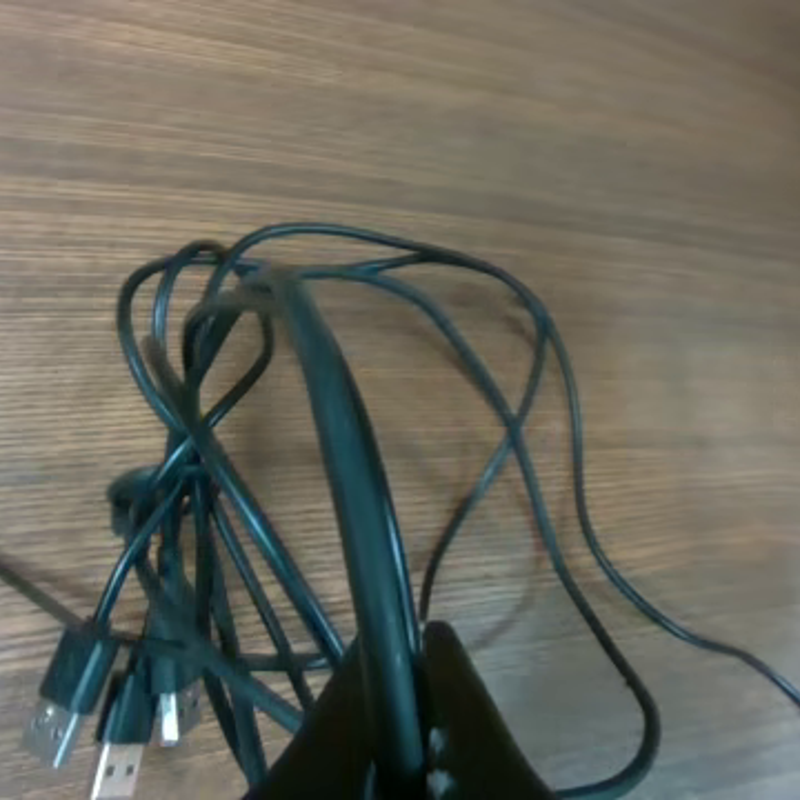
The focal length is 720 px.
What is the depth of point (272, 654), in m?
0.22
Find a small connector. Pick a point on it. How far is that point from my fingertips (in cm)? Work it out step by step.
Where the fingertips would meet: pixel (407, 656), depth ≈ 9.5 cm
Small connector: pixel (85, 654), depth ≈ 19.2 cm
Forward = object depth - fingertip depth = 19.2 - 9.5 = 9.7 cm
Right of the fingertips ≈ -8.7 cm
Down from the fingertips ≈ 3.4 cm
Distance = sqrt(forward^2 + right^2 + down^2) = sqrt(9.7^2 + (-8.7)^2 + 3.4^2) = 13.5 cm
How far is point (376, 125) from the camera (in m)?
0.29
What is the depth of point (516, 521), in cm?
27.1
